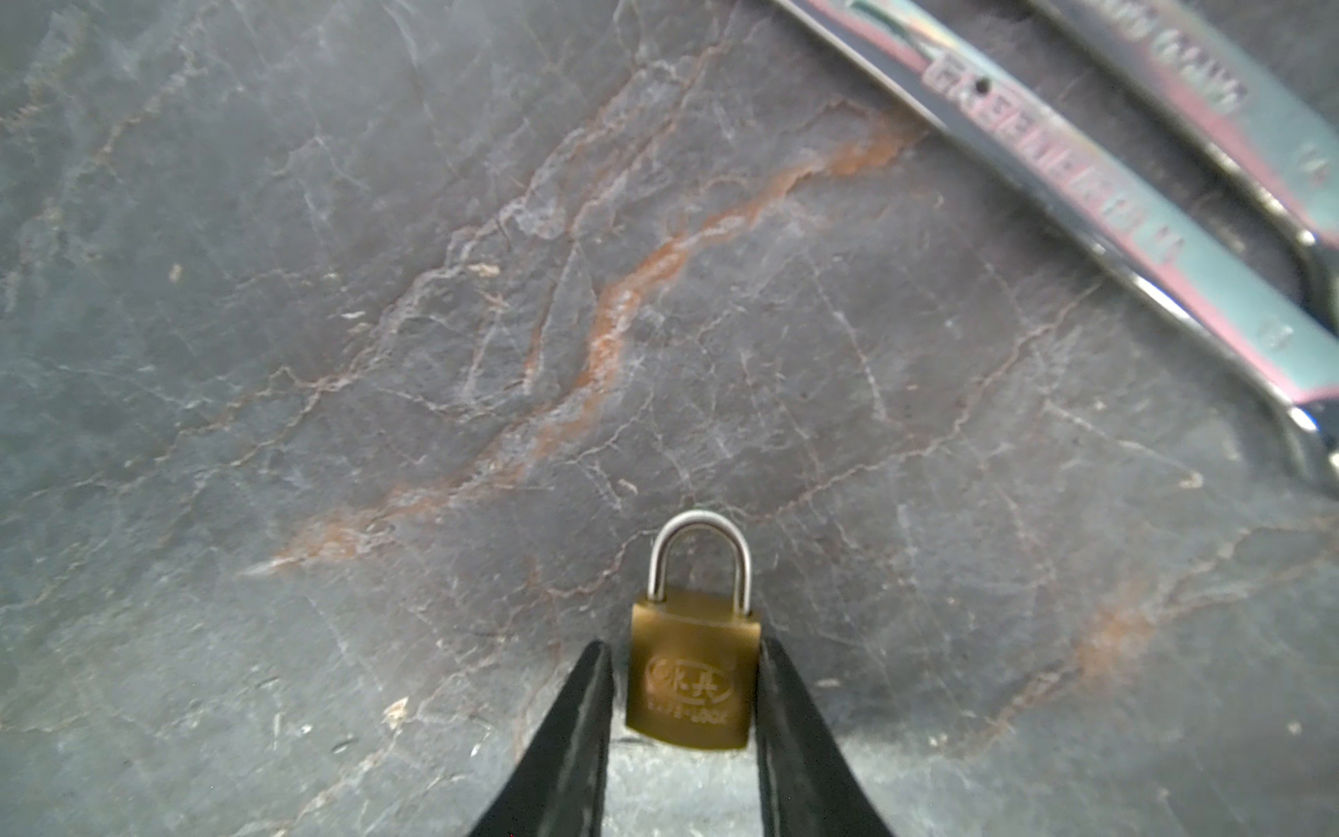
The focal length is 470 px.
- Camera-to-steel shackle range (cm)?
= 9.7
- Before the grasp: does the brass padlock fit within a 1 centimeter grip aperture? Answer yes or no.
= No
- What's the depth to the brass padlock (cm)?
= 9.0
